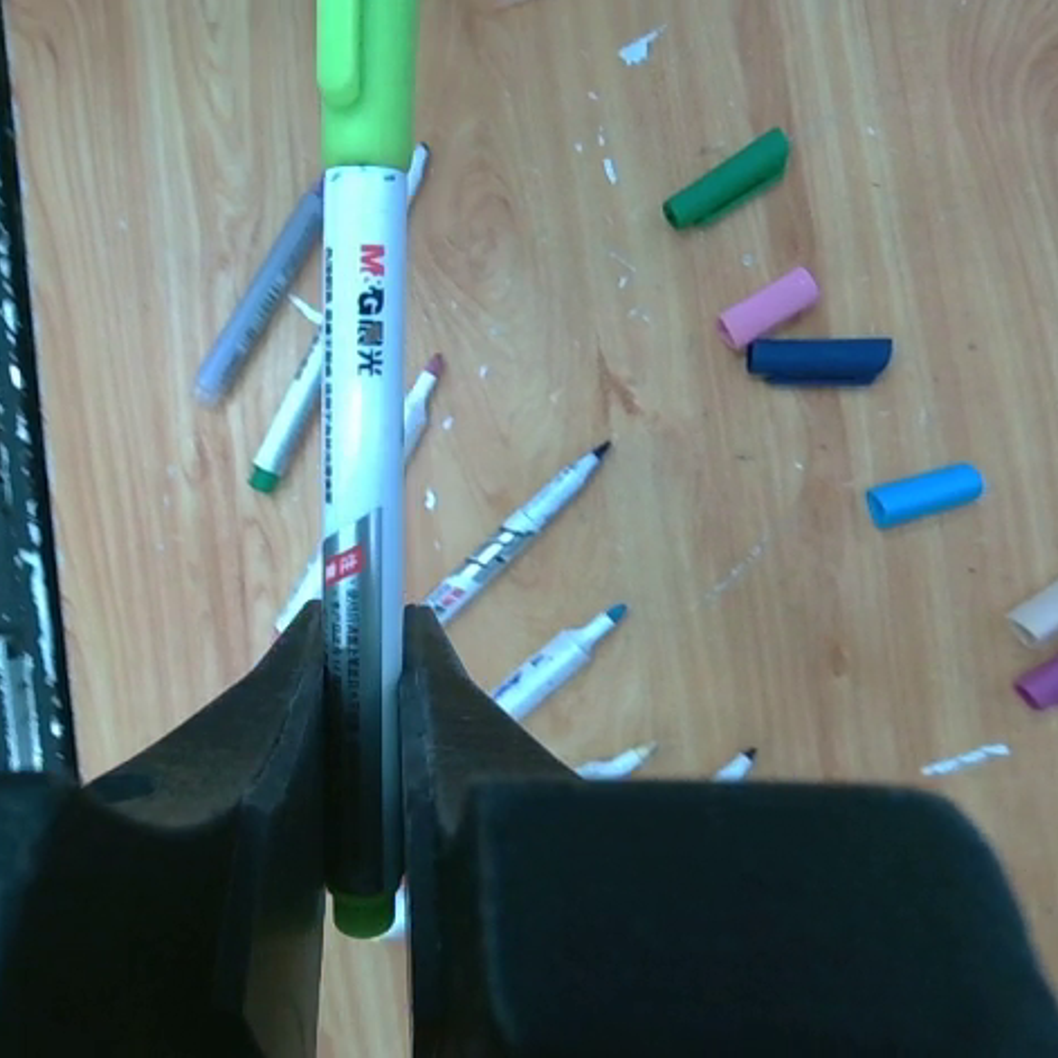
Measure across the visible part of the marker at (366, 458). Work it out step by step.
Actual size: about 1.0 cm
Endpoints: (322, 458), (405, 458)
Size in pixels = 405 - 322 = 83 px
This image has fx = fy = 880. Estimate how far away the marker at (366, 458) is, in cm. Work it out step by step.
Distance from the camera = focal length * actual size / size in pixels = 880 * 1.0 / 83 = 10.6 cm
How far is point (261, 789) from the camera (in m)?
0.075
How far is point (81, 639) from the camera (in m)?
0.313
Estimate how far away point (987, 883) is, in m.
0.032
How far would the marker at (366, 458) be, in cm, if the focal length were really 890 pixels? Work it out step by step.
Distance from the camera = focal length * actual size / size in pixels = 890 * 1.0 / 83 = 10.7 cm
